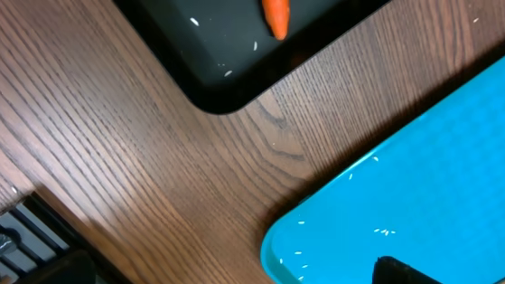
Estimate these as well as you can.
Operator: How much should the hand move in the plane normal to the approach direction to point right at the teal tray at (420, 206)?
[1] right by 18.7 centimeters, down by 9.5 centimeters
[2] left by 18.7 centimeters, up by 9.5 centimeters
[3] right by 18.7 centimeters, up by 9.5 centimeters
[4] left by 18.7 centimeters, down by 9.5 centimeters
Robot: 1
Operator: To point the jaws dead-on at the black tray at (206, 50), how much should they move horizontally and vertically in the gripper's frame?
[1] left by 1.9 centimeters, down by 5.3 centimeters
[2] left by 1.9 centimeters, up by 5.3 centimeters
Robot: 2
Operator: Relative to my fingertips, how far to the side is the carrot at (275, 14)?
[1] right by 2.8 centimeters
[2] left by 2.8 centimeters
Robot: 1
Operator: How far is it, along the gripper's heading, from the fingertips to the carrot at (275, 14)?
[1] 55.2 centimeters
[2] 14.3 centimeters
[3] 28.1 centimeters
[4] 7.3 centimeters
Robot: 2
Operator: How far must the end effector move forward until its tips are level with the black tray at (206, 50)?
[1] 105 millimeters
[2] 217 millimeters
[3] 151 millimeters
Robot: 3
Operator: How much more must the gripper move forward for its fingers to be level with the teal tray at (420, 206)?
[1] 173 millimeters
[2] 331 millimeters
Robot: 1
